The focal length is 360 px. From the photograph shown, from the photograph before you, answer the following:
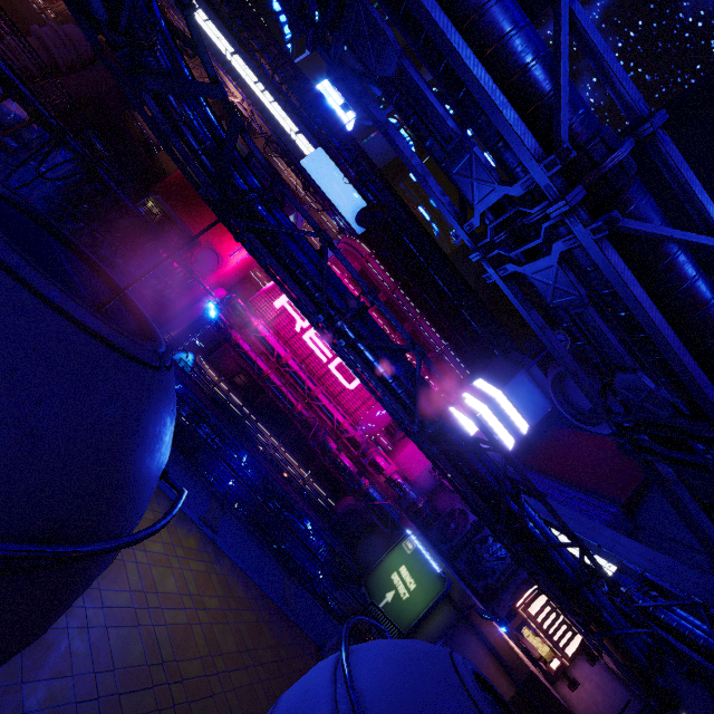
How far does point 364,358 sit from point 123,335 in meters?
9.55

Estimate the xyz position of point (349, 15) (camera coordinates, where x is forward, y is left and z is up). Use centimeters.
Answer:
(556, 11, 533)

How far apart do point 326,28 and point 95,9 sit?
505cm

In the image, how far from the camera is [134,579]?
924cm

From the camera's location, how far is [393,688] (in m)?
6.38

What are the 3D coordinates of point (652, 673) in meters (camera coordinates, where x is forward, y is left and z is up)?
(14.30, -11.82, -12.67)

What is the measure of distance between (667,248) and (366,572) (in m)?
32.6

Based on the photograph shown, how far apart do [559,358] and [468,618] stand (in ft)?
66.0

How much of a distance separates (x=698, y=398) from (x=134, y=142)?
55.1m

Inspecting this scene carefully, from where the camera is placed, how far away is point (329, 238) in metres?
11.9

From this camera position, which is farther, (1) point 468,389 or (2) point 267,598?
(1) point 468,389

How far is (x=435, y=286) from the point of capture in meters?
54.5

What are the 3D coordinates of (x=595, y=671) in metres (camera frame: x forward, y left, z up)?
(17.34, -11.57, -15.26)

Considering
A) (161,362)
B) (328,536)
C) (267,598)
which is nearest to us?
(161,362)

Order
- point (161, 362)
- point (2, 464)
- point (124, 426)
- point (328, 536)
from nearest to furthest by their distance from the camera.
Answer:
point (2, 464), point (124, 426), point (161, 362), point (328, 536)

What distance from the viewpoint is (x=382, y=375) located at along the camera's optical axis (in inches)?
500

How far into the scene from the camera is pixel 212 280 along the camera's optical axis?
4894cm

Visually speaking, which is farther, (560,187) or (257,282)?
(257,282)

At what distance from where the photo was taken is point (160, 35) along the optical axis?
31.0 ft

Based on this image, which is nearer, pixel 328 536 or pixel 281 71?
pixel 328 536

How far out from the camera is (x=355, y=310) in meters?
13.1

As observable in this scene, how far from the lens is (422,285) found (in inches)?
2101

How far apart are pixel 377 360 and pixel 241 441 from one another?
2244 centimetres
